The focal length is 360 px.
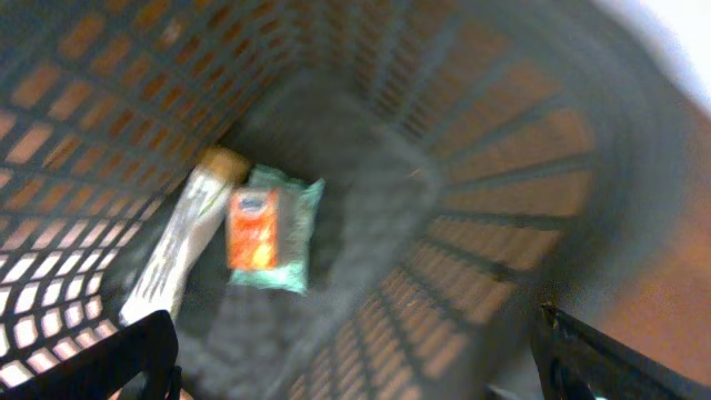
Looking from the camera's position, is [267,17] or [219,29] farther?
[267,17]

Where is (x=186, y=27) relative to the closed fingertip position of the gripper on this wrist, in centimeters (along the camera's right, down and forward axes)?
(-11.8, -15.5, 15.5)

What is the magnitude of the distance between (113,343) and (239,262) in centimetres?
27.5

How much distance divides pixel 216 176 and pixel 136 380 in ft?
0.946

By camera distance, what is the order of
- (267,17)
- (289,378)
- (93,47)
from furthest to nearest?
(289,378)
(267,17)
(93,47)

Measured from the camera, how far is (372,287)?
14.69 inches

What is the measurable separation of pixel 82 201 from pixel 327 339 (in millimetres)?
254

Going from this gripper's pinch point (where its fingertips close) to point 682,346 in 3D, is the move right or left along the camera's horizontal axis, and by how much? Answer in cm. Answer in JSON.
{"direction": "right", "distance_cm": 38.5}

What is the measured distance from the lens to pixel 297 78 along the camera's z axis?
1.262 ft

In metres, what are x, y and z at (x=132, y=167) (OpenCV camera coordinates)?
(-0.191, -0.029, 0.305)

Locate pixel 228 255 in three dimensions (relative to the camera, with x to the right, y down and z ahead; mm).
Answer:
(-139, 59, 389)

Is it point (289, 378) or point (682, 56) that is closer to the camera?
point (289, 378)

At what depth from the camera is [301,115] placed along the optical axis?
15.29 inches

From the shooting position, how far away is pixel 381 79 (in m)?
0.331

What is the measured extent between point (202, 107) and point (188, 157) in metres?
0.061

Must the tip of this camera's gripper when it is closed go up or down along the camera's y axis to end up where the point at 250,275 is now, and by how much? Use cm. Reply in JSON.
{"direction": "down", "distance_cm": 4.1}

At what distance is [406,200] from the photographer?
0.390m

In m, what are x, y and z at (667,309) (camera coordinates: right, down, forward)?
(0.368, 0.129, 0.423)

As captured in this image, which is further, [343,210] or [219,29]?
[343,210]

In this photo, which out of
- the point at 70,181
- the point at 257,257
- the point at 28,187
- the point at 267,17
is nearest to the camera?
the point at 28,187

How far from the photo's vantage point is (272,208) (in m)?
0.335

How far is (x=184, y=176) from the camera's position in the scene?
1.231 ft

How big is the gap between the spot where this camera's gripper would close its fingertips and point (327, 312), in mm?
308

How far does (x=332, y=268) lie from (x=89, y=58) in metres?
0.273

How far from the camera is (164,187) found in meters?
0.362

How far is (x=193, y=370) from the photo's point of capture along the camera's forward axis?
1.274 ft

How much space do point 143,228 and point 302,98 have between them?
218mm
